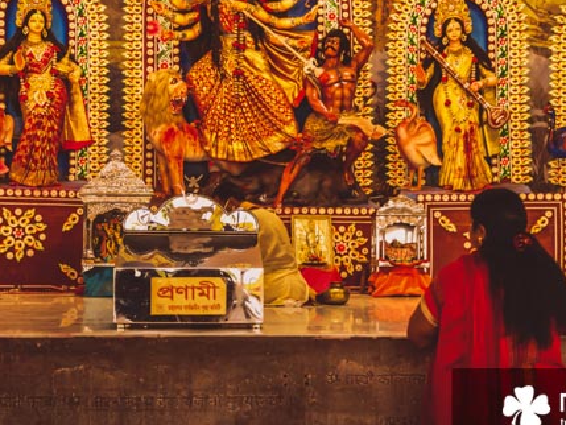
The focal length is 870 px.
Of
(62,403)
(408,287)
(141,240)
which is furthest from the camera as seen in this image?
(408,287)

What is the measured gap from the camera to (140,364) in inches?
156

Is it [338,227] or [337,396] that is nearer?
[337,396]

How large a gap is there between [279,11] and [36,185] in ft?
9.42

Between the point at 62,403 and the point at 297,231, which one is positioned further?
the point at 297,231

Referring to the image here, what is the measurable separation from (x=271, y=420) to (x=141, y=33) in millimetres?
5358

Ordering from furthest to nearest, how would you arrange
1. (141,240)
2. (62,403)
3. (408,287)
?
1. (408,287)
2. (141,240)
3. (62,403)

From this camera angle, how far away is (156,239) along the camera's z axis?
461 cm

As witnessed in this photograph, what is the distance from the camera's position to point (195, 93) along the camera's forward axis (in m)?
8.30

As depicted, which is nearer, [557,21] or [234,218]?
[234,218]

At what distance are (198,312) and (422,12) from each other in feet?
17.3

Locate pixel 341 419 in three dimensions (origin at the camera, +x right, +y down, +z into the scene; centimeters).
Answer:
(26, 93, 396)

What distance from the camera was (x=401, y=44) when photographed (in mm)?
8535

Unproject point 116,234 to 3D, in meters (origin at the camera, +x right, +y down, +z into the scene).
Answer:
(-1.35, 0.18, 7.05)

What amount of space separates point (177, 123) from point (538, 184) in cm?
350

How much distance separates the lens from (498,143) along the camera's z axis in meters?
8.50

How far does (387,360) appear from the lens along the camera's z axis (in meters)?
3.98

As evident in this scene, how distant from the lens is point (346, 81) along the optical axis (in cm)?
819

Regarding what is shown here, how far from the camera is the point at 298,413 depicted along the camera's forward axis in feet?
13.0

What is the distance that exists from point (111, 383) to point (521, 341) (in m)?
1.81

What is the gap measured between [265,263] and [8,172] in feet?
10.5

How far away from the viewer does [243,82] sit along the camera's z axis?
8.30 metres

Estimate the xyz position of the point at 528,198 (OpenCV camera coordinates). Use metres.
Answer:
(2.22, -0.13, 7.90)
